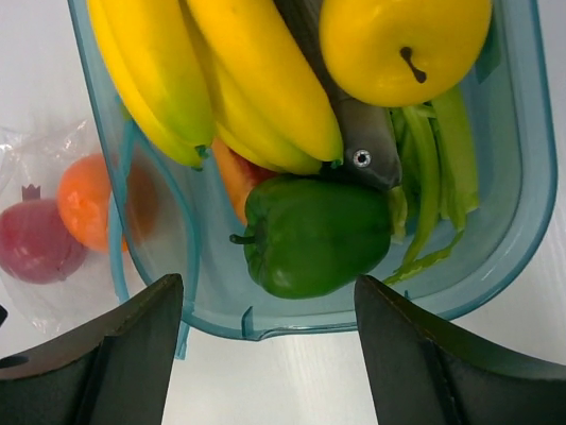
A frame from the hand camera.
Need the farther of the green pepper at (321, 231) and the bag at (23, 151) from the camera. the bag
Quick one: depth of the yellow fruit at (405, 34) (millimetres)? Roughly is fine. about 190 mm
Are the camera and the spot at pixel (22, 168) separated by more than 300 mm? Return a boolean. true
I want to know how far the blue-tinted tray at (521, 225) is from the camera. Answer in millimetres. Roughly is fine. about 196 mm
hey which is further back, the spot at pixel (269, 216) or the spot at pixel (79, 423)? the spot at pixel (269, 216)
